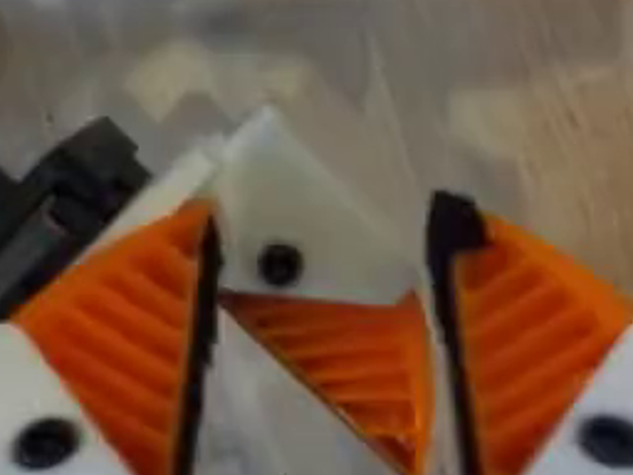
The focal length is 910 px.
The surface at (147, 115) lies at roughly 15.0 inches from the camera.
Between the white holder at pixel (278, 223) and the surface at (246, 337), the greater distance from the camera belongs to the surface at (246, 337).
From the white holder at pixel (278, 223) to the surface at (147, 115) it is 8.1 inches.
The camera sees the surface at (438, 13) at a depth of 14.6 inches.
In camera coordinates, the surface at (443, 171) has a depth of 15.0 inches.
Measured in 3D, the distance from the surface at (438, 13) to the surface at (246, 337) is 6.3 inches.
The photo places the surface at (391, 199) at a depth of 15.2 inches.
